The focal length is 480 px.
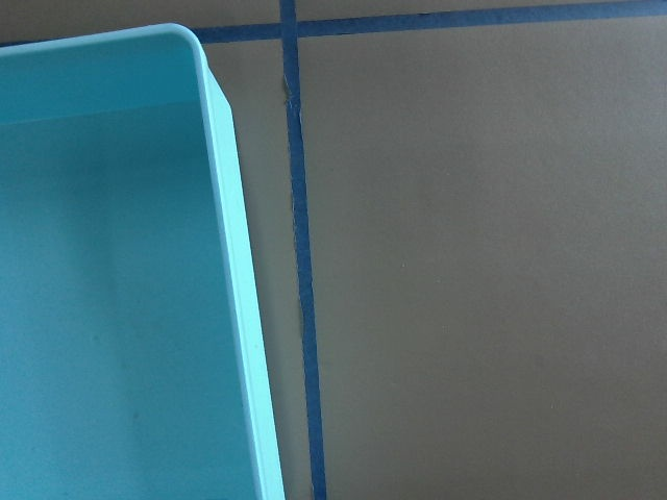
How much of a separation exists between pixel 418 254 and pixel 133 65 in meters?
0.207

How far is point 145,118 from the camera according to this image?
32.1 cm

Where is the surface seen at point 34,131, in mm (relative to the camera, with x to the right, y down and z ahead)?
(-201, -78, 322)

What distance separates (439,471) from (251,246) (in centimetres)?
20.9

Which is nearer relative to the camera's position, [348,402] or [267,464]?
[267,464]

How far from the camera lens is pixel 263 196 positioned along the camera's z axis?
32.8 cm

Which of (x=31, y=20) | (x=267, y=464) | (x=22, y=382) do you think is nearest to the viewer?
(x=267, y=464)

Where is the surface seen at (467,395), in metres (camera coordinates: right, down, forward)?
(0.094, 0.104, 0.341)

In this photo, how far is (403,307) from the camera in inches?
13.19

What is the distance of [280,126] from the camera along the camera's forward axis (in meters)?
0.323

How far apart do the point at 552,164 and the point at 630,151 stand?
0.053 m

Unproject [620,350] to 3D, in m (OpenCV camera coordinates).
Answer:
(0.200, 0.072, 0.337)

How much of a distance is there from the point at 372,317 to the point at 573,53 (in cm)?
22.1

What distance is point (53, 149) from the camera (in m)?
0.323

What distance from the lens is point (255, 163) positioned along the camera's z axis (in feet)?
1.069

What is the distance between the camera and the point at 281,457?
345 millimetres

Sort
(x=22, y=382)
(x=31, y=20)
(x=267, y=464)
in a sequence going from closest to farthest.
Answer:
(x=267, y=464) < (x=31, y=20) < (x=22, y=382)

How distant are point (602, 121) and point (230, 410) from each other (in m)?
0.323

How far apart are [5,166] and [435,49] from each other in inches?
11.74

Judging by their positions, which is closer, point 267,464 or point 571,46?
point 267,464

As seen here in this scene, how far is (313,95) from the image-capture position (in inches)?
12.66

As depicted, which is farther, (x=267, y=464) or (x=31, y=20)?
(x=31, y=20)

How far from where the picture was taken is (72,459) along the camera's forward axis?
344 mm
